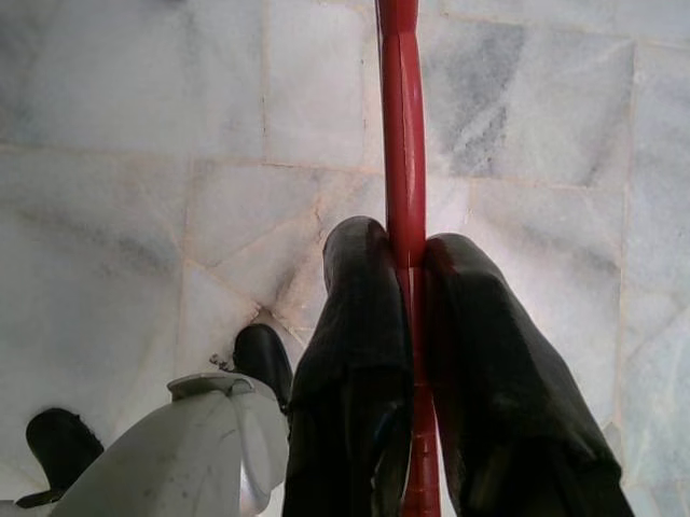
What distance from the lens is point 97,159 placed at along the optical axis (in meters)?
0.621

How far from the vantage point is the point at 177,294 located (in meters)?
0.623

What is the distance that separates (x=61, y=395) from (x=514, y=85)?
80.9 centimetres

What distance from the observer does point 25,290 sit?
23.84 inches

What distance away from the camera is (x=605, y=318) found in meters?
0.686

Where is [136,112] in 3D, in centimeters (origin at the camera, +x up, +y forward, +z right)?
(20.2, 62.8, -30.5)

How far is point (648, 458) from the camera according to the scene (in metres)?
0.687

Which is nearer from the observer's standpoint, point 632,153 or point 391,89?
point 391,89

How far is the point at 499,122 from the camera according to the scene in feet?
2.221

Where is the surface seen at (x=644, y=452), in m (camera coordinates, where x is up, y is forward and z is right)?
(-0.317, 0.687, 0.468)

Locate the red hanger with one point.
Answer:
(401, 129)

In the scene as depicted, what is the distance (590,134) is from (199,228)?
2.039ft

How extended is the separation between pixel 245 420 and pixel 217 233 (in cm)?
38.7

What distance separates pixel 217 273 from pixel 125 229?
0.472ft

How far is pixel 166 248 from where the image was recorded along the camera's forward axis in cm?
62.5

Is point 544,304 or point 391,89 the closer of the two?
point 391,89

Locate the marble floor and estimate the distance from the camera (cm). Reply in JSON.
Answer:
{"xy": [129, 129], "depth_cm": 62.6}

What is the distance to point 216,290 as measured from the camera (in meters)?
0.628
